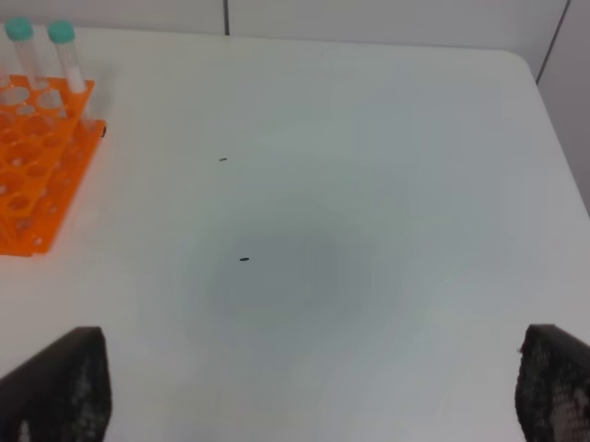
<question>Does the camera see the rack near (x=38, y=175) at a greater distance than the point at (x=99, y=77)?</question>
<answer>no</answer>
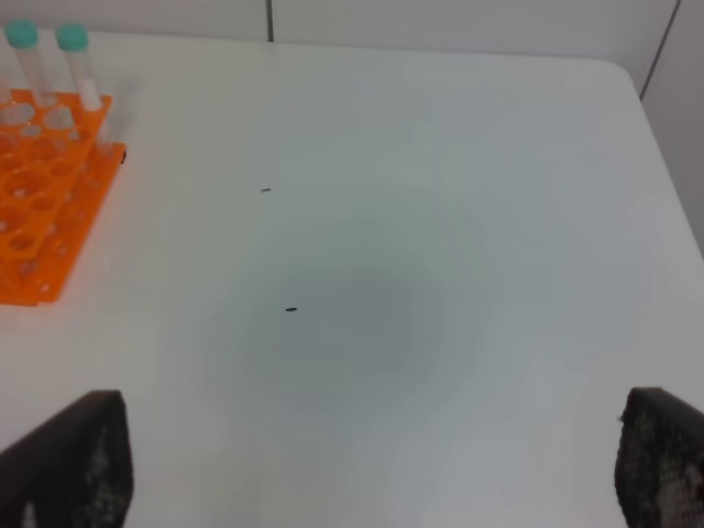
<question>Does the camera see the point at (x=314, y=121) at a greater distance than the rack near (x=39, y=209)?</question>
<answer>yes</answer>
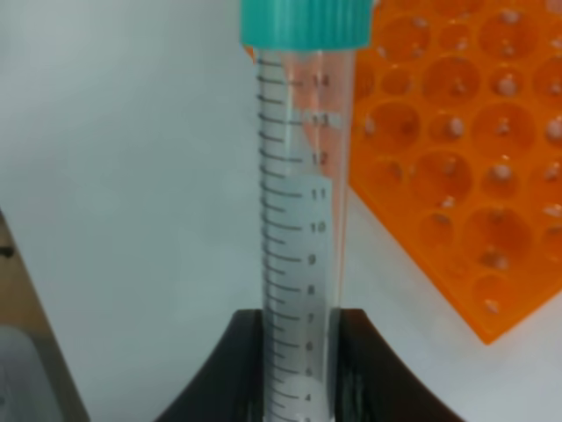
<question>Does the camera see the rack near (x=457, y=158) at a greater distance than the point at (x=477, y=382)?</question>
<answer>yes</answer>
